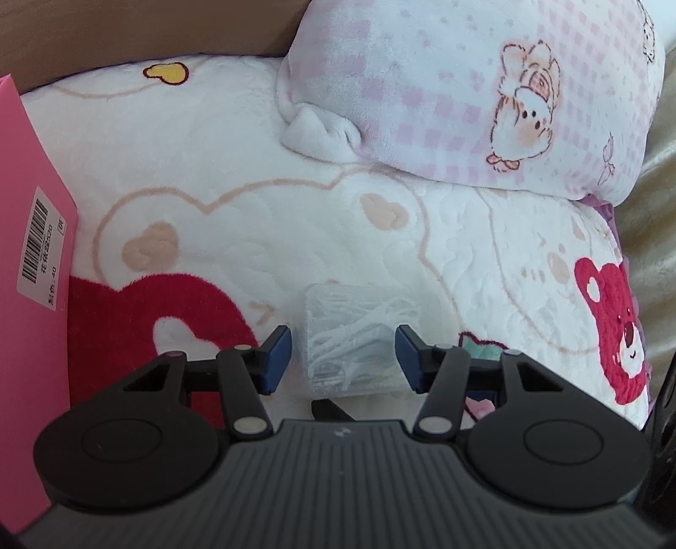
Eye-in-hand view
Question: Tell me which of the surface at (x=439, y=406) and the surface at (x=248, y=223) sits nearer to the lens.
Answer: The surface at (x=439, y=406).

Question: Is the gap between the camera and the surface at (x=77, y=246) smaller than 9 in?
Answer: Yes.

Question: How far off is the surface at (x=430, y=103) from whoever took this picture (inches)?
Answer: Around 7.7 in.

